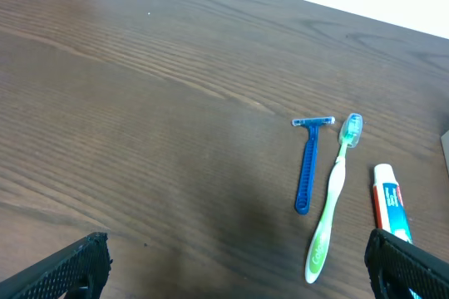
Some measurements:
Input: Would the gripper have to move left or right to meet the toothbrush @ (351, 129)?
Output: right
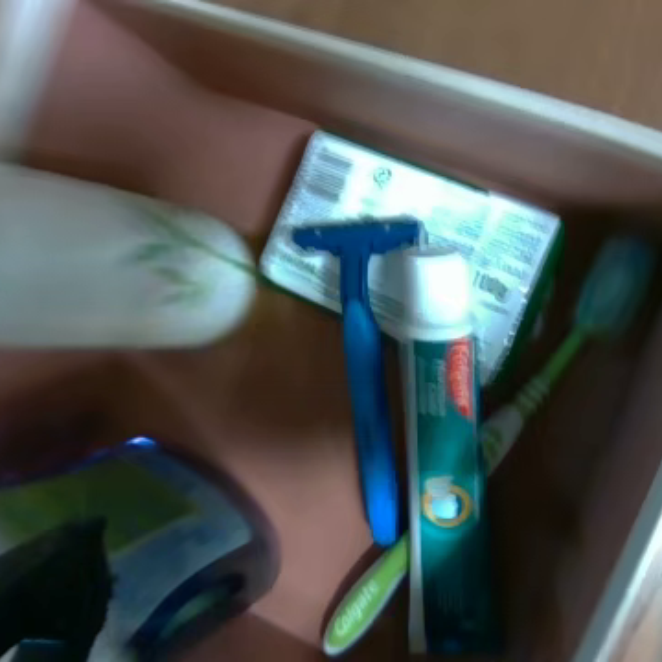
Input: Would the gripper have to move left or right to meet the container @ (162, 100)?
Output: left
